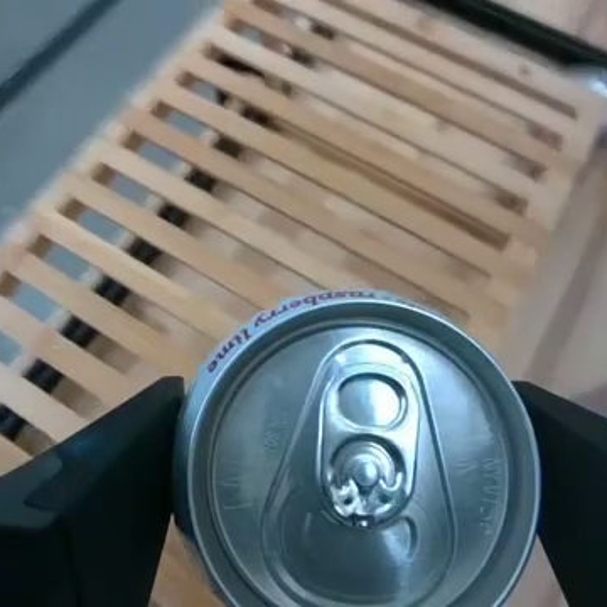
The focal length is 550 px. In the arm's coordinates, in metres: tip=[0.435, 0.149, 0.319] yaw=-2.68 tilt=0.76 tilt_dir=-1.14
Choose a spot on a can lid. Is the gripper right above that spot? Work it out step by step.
Can lid: at (356, 452)
Going straight down, the gripper lands at: (347, 403)
Error right in the image ≈ -0.001 m
Error up in the image ≈ -0.013 m
Image right, in the arm's axes = (cos(yaw), sin(yaw)) = (cos(-2.68), sin(-2.68)) = (-0.895, -0.445)
Image up, in the arm's axes = (-sin(yaw), cos(yaw)) = (0.445, -0.895)
Move = error right × image right + error up × image up = -0.001 × (-0.895, -0.445) + (-0.013) × (0.445, -0.895) = (-0.005, 0.012) m
Goal = tip + move = (0.435, 0.149) + (-0.005, 0.012) = (0.430, 0.161) m
Length of the move = √((-0.005)² + 0.012²) = 0.013 m
Lined up (within 0.02 m)? 0.013 < 0.02, so yes
